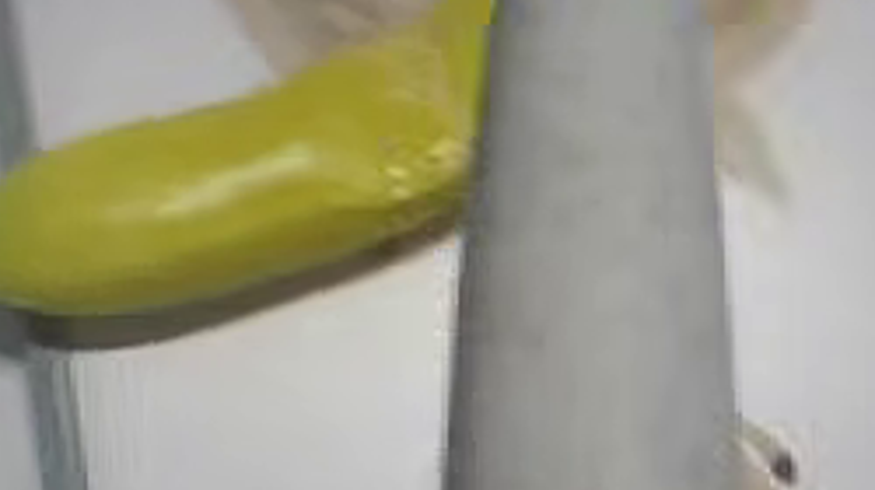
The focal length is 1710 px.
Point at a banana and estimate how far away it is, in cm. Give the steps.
Pixel: (208, 204)
Opposite edges: (204, 108), (279, 277)
Size in the image = √((279 - 204)² + (277 - 108)²) = 185 px
Physical size ≈ 3.4 cm
Depth = focal length × physical size / size in the image = 1710 × 3.4 / 185 = 31.4 cm
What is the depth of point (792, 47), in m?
0.362
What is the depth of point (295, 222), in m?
0.312
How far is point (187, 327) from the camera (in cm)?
33.4
